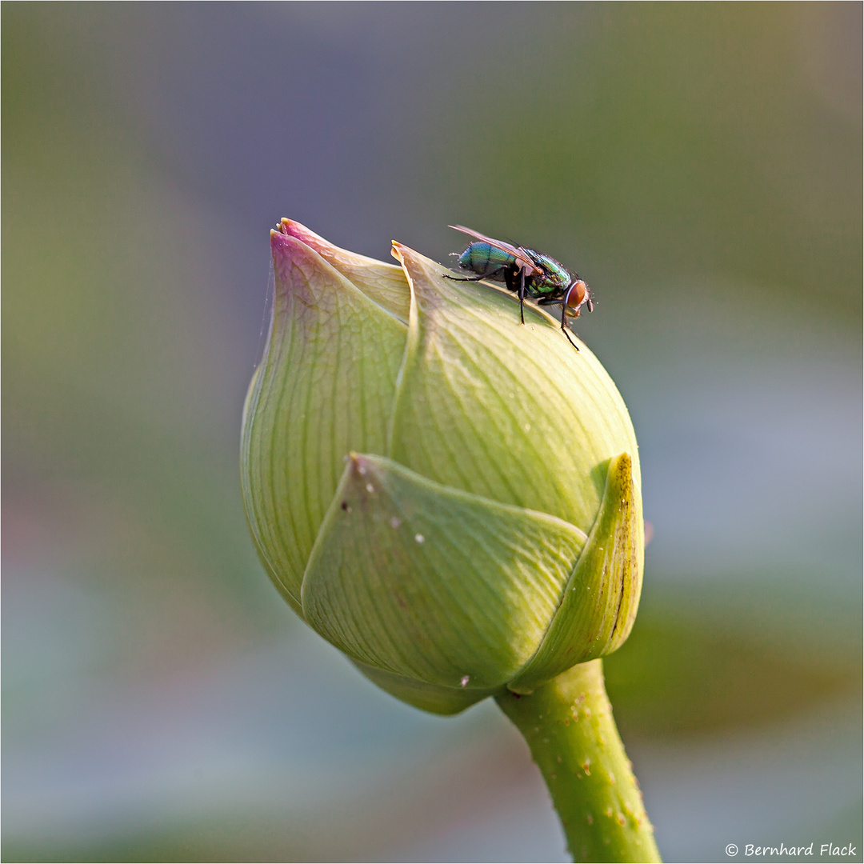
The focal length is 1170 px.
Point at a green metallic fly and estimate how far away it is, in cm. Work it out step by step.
Position in the image: (525, 274)
Edge pixels: (450, 226), (592, 310)
Apparent span = sqrt((592 - 450)^2 + (310 - 226)^2) = 165 px
Real span: about 1.1 cm
Depth = focal length * real span / apparent span = 1170 * 1.1 / 165 = 7.8 cm
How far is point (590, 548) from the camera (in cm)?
6.8
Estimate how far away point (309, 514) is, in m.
0.066
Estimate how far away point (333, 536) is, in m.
0.065
